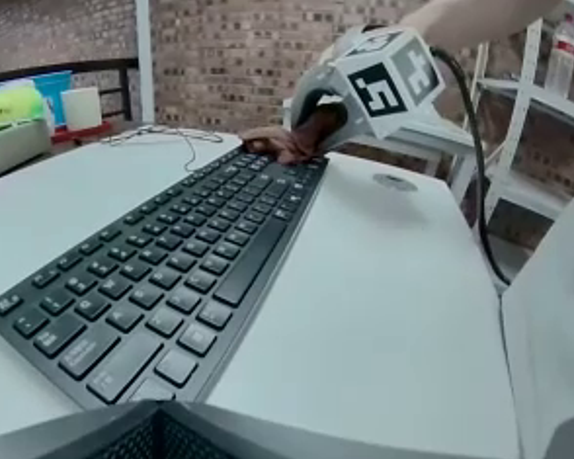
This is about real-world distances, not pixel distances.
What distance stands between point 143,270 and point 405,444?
0.540ft

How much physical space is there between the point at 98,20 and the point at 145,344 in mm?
2872

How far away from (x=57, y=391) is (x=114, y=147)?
17.99 inches

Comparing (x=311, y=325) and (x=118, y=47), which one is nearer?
(x=311, y=325)

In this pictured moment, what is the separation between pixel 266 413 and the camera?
0.405ft

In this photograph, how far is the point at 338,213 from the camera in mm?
322

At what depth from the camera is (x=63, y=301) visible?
119mm

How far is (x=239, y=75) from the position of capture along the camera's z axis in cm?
190.4

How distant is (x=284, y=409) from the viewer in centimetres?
12.8

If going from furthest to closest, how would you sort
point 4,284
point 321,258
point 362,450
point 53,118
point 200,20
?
point 200,20
point 53,118
point 321,258
point 4,284
point 362,450

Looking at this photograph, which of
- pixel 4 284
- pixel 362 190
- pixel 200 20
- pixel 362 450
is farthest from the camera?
pixel 200 20

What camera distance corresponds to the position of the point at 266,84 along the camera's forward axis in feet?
6.242

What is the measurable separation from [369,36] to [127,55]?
2.399 m

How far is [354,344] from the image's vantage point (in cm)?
17.3

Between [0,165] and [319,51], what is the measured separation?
73.33 inches

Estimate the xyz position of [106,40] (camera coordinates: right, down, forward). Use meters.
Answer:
(-1.322, -1.648, 1.926)

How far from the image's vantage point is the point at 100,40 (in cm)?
193.0

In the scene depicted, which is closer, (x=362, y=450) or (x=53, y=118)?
(x=362, y=450)

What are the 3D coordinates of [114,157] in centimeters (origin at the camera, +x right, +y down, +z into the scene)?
(-25.4, -12.0, 39.5)

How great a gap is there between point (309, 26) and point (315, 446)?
81.79 inches

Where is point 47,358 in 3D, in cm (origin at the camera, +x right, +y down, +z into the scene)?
(-10.1, 5.9, 9.3)

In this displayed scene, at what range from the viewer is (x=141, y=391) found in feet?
0.321

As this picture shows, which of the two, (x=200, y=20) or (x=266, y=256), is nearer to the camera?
(x=266, y=256)
